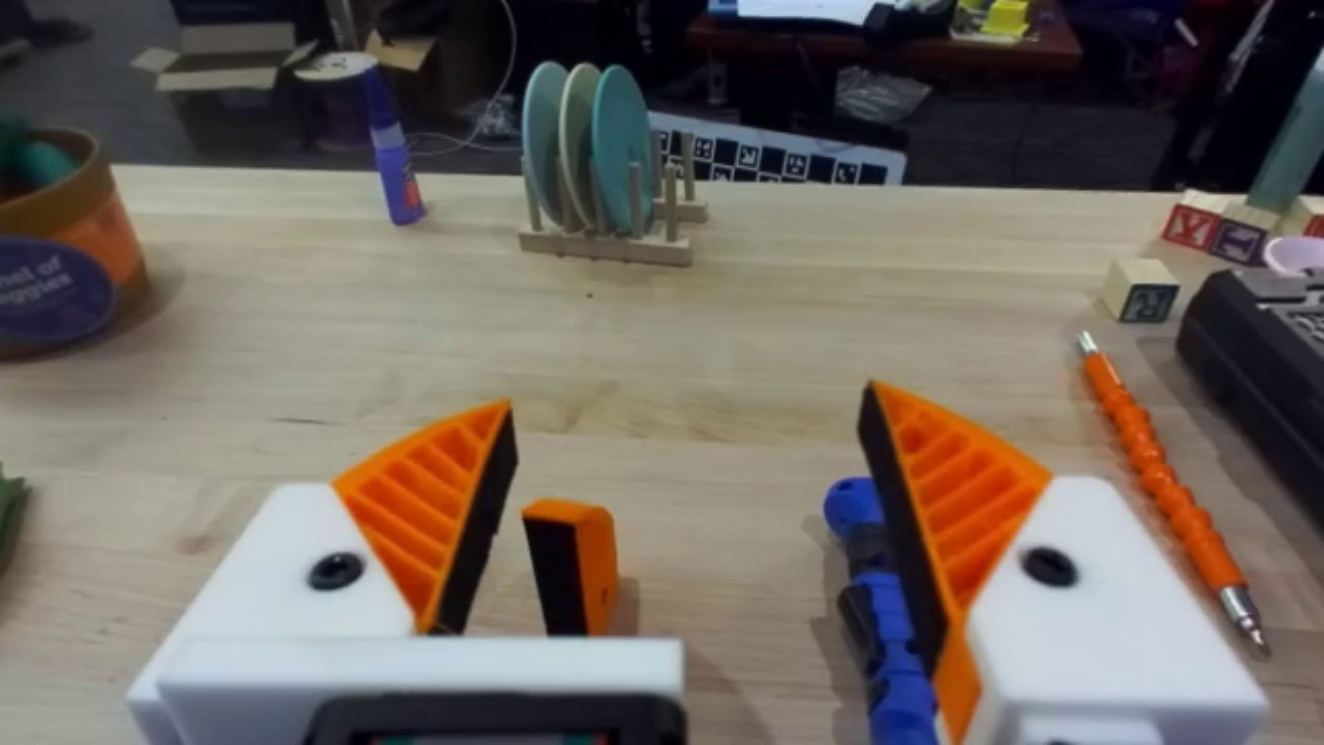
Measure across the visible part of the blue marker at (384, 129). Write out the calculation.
Real size ≈ 11.5 cm
Edge pixels: (369, 68), (409, 222)
Size in pixels = sqrt((409 - 369)^2 + (222 - 68)^2) = 159 px
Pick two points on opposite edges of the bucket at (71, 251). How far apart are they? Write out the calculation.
Real size ≈ 14.0 cm
Edge pixels: (74, 131), (74, 340)
Size in pixels = 340 - 131 = 209 px
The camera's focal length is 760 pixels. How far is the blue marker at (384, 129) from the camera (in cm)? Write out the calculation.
Depth = focal length * real size / size in pixels = 760 * 11.5 / 159 = 55.0 cm
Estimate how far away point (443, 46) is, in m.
3.059
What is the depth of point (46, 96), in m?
3.321
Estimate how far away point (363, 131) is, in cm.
295.9
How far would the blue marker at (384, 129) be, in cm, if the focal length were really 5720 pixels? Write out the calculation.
Depth = focal length * real size / size in pixels = 5720 * 11.5 / 159 = 413.7 cm
